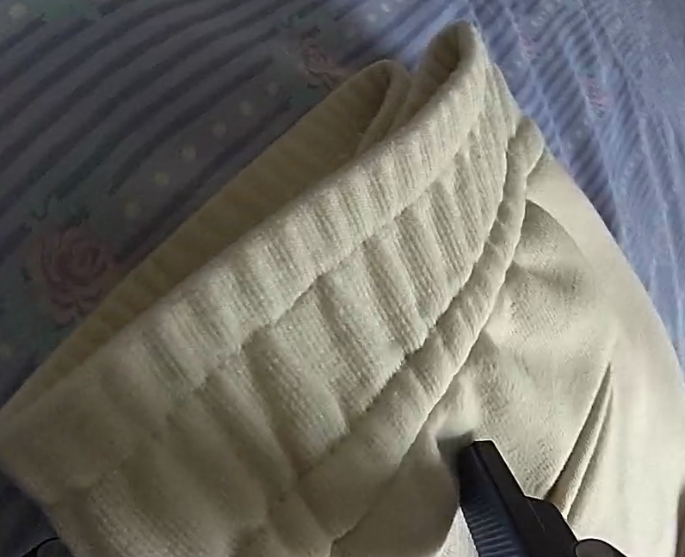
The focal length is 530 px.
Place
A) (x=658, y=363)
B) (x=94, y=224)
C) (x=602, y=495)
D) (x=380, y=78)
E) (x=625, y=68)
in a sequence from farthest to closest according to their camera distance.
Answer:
(x=625, y=68), (x=658, y=363), (x=602, y=495), (x=380, y=78), (x=94, y=224)

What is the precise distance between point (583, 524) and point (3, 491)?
165mm

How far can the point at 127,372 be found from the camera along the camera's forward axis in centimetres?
6.3

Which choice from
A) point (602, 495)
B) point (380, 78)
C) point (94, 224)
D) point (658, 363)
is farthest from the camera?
point (658, 363)

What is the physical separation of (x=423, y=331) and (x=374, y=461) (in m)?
0.025

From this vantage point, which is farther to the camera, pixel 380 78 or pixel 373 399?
pixel 380 78

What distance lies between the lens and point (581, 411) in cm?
14.3

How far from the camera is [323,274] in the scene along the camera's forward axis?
3.22 inches

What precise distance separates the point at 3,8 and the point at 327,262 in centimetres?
8.6

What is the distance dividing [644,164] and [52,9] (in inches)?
12.79

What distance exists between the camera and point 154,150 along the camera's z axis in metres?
0.100

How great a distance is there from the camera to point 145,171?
0.322ft

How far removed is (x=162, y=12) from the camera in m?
0.107

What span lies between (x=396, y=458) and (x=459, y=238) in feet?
0.144

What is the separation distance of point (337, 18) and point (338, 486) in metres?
0.124

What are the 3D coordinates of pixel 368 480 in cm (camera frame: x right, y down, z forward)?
(0.4, 3.2, 8.1)

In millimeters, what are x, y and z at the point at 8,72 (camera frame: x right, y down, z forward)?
(-64, -42, 83)

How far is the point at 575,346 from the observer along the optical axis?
0.462ft

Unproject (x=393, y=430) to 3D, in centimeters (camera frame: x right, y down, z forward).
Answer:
(0.9, 2.5, 8.6)

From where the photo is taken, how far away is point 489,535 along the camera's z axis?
8.8 centimetres

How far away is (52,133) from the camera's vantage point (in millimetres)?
87

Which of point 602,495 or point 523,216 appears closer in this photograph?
point 523,216
